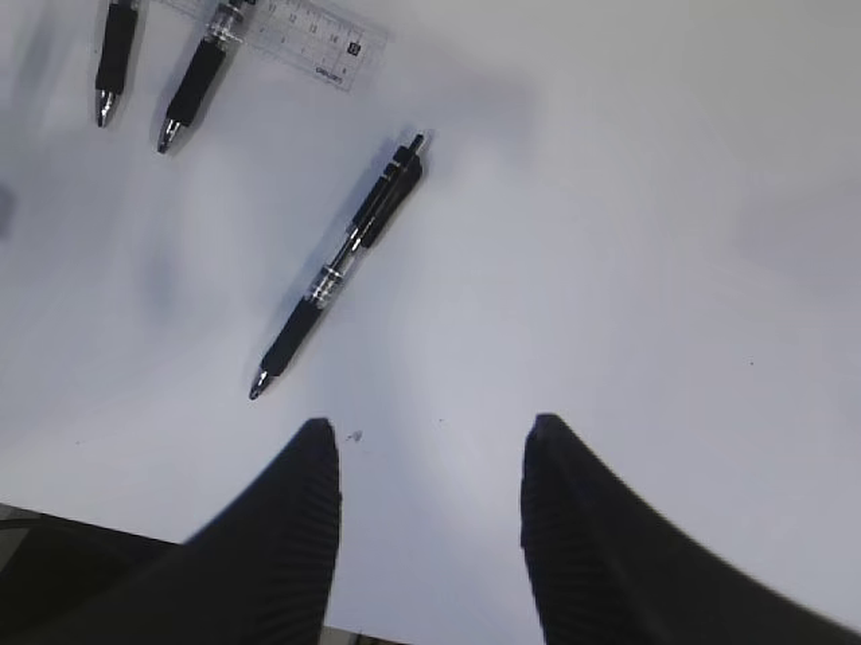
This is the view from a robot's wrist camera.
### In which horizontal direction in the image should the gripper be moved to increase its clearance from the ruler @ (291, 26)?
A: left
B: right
B

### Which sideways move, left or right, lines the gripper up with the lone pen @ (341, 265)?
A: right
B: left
B

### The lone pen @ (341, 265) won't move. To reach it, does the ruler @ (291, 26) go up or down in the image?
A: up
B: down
B

